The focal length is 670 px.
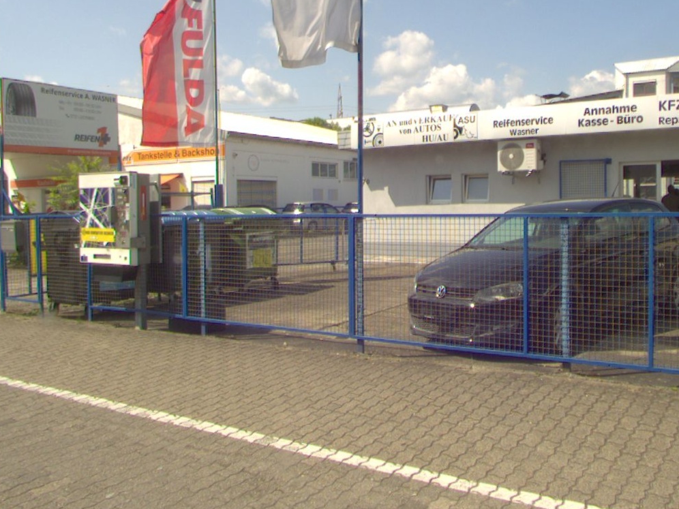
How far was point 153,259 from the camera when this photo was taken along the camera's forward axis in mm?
8093

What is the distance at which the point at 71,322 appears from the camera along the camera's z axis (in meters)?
8.55

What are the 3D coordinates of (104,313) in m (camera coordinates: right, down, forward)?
(-3.43, 0.81, 10.17)

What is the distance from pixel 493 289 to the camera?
241 inches

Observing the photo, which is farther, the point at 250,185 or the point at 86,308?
the point at 250,185

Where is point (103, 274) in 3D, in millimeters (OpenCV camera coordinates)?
(-2729, 209, 8007)

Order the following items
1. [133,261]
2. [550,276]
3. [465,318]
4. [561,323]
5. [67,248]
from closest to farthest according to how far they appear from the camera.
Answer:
1. [550,276]
2. [465,318]
3. [561,323]
4. [133,261]
5. [67,248]

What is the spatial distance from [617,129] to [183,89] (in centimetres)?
858

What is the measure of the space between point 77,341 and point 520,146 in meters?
10.1

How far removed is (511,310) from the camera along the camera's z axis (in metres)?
5.43

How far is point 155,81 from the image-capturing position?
12.6m

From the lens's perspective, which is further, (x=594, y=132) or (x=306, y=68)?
(x=594, y=132)

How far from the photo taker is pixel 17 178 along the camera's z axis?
130 feet

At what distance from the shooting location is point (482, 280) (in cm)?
568

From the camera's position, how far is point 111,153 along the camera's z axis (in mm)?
11184

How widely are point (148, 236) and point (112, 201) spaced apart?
0.58 meters

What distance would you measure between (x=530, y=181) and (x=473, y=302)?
32.4 feet

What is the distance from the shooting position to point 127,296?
9.91m

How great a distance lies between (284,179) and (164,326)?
2522 cm

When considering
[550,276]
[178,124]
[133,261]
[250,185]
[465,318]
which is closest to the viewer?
[550,276]

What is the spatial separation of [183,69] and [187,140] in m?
1.30

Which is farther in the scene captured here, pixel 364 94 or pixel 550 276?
pixel 364 94

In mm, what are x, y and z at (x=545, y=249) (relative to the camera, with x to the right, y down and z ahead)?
(1636, -44, 5217)
